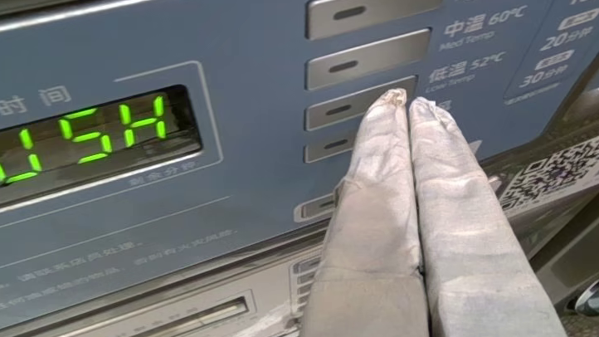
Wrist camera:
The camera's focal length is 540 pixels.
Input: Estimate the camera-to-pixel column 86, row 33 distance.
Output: Approximately 8.9 cm.
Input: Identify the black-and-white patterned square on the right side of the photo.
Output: It is a QR code.
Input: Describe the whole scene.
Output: Two pale, worn gripper fingers reach toward a blue-grey machine control panel with a column of silver buttons. A lit green digital display is on the left, and Chinese and English labels with temperatures are printed on the right. Part of another silvery panel can be seen below.
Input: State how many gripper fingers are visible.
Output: Two fingers.
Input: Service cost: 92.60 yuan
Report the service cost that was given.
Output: The service cost is 92.60 yuan.
